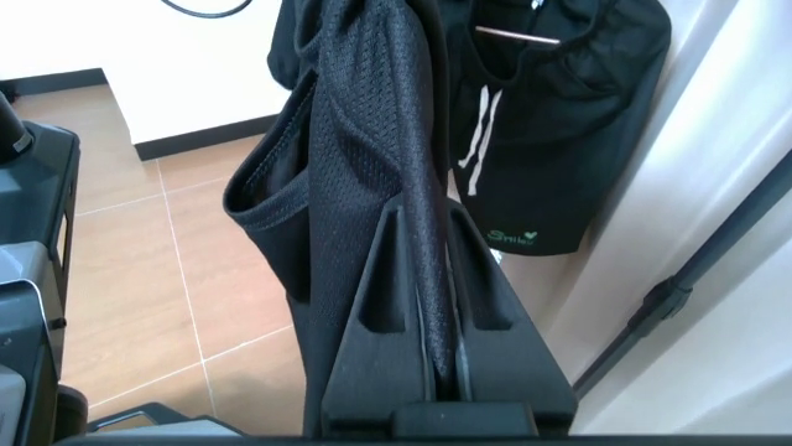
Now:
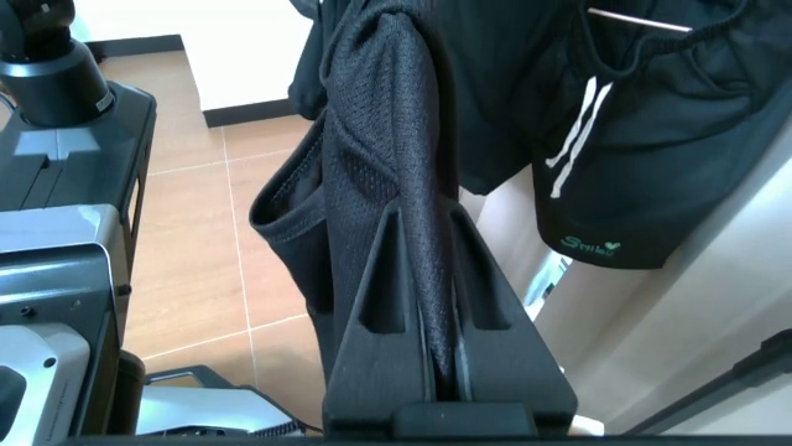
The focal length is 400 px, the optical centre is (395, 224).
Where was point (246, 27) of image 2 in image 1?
[172, 58]
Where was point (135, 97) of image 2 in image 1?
[56, 135]
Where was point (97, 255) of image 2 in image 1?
[26, 292]
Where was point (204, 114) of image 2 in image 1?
[136, 147]
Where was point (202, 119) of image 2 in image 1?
[133, 152]
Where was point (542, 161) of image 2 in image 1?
[455, 163]
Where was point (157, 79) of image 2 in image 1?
[79, 115]
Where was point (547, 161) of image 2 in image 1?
[459, 162]
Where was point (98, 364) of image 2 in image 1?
[35, 397]
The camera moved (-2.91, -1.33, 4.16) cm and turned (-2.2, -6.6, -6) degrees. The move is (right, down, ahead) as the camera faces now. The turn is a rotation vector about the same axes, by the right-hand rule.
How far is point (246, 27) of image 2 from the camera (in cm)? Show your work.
Same point in image 1: (172, 58)
Lens distortion: small
With the camera's turn undone = (172, 58) rotated by (2.2, 6.6, 6) degrees = (244, 30)
Shift in y = 30 - 27 = 3 px, too small to triangulate
Estimated depth ~ 149.0 cm
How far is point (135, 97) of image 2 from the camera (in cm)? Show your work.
Same point in image 1: (56, 135)
Lens distortion: small
With the camera's turn undone = (56, 135) rotated by (2.2, 6.6, 6) degrees = (136, 97)
Shift in x = 136 - 135 = 1 px, too small to triangulate
Estimated depth ~ 47.4 cm
